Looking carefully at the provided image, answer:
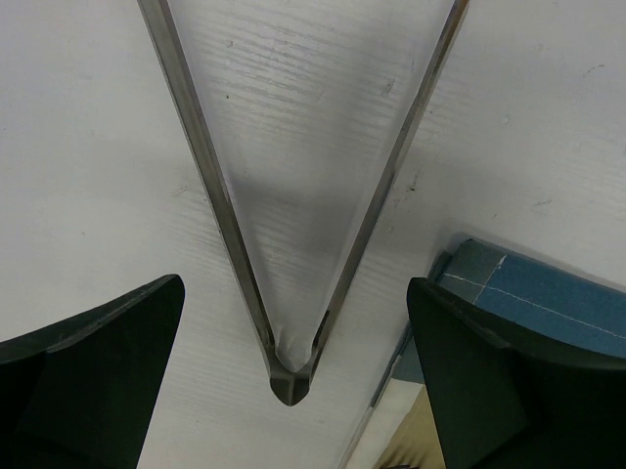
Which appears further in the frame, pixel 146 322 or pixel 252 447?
pixel 252 447

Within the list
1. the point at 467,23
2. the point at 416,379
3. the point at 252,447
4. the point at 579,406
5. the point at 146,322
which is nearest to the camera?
the point at 579,406

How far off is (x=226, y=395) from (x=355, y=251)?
0.12 m

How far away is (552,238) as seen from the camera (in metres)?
0.18

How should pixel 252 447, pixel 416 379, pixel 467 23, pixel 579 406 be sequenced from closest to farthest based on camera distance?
pixel 579 406 → pixel 467 23 → pixel 416 379 → pixel 252 447

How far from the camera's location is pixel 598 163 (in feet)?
0.54

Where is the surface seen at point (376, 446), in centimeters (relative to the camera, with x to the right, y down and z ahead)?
(3.9, 12.0, 22.2)

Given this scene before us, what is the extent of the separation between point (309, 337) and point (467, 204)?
10.3cm

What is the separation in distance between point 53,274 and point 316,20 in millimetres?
180

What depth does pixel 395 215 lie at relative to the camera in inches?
6.98

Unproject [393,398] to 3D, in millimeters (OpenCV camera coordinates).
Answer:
(47, 87, 210)

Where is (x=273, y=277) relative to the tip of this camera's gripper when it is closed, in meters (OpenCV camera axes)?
(-0.012, 0.002, 0.043)

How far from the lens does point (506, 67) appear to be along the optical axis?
153 millimetres

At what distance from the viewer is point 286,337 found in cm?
20.4

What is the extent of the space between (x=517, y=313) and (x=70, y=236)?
0.23m

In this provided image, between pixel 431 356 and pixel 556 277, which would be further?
pixel 556 277

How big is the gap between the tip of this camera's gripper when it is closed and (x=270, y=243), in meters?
0.04

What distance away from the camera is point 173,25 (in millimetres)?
155

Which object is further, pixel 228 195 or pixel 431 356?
pixel 228 195

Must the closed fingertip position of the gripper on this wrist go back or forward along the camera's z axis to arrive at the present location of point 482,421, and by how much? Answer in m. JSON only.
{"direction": "back", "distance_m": 0.063}

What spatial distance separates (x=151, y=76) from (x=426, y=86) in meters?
0.12

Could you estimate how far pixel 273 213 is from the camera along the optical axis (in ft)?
0.59

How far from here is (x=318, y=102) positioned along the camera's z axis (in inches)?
6.39

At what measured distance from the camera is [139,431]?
11.5cm

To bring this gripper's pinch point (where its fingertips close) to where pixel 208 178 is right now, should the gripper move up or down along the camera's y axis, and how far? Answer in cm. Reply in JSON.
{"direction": "up", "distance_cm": 4.5}

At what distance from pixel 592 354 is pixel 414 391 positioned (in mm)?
145

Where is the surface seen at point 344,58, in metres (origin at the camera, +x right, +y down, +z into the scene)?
(0.015, -0.075, 0.156)
